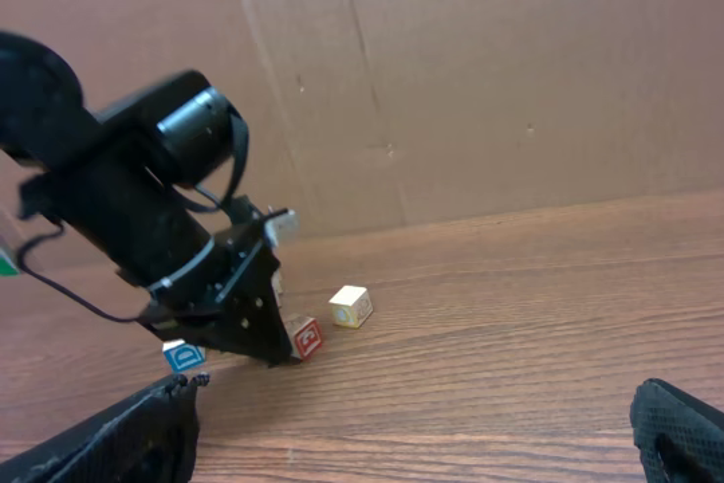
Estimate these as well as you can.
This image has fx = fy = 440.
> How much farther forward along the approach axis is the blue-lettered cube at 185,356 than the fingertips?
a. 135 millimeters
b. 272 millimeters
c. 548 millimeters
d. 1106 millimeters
b.
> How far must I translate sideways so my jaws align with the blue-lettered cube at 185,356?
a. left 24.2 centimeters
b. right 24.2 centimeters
a.
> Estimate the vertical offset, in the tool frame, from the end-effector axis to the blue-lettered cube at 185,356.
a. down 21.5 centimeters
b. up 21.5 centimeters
a.
